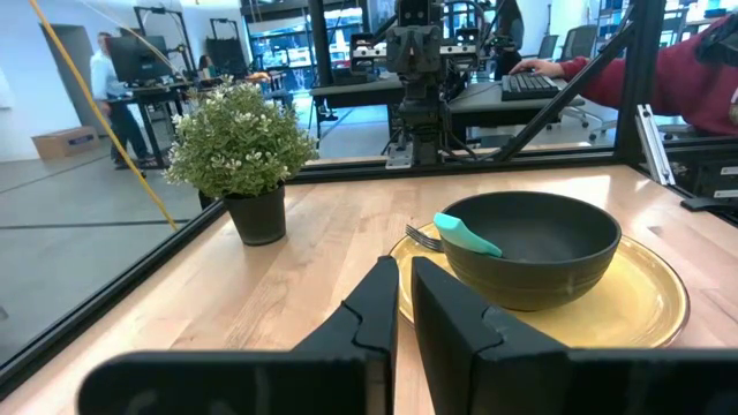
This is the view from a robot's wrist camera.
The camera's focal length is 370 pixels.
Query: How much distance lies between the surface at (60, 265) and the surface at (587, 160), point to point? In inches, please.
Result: 123.0 inches
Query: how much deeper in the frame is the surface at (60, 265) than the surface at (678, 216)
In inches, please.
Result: 79.2 inches
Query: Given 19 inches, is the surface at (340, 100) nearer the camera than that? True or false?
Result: false
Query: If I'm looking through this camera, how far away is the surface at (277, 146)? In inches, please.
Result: 18.4 inches
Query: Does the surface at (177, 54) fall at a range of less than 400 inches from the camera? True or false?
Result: true
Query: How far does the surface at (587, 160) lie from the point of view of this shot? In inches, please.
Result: 27.5 inches
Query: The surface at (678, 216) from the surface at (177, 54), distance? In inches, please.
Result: 185.4 inches
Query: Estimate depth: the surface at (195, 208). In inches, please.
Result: 129.9 inches
